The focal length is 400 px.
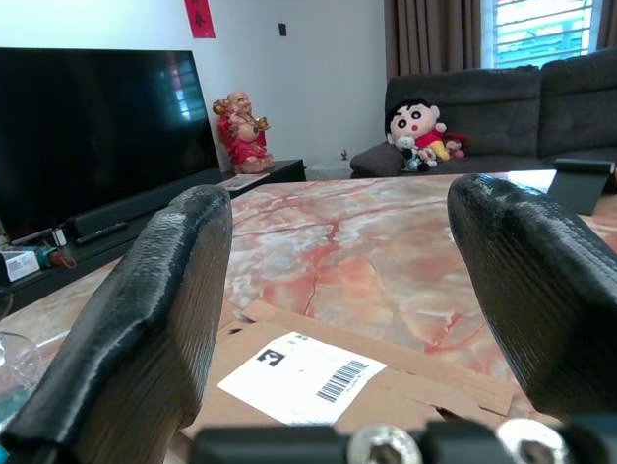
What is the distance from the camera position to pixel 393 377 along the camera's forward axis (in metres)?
0.272

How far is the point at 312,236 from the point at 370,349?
1.067ft

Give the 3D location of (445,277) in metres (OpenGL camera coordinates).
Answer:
(0.151, -0.050, -0.440)

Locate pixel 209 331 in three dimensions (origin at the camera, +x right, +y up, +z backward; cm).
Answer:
(-1.9, -1.9, -7.6)

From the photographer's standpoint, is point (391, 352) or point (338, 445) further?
point (391, 352)

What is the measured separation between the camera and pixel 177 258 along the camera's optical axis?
6.3 centimetres

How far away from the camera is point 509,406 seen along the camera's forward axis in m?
0.237

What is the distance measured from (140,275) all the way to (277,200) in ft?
2.857

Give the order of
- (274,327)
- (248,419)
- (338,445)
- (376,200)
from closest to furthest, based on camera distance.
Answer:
(338,445) → (248,419) → (274,327) → (376,200)

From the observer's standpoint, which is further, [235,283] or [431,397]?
[235,283]

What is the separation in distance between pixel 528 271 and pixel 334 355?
25.7 cm

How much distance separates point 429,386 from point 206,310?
0.749ft

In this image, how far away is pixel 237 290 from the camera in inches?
19.27

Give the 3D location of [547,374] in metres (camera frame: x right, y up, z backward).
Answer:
(0.040, -0.024, -0.067)

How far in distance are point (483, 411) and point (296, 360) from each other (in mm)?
131

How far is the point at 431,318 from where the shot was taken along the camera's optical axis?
1.191 feet

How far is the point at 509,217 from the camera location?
7.1 centimetres

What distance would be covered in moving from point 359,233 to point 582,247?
1.795 feet

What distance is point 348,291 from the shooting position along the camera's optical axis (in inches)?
17.43

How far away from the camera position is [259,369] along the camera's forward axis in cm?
29.7

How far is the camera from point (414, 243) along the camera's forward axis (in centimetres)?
54.0

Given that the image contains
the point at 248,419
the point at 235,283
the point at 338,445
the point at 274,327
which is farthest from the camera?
the point at 235,283

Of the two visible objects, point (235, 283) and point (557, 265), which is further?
point (235, 283)
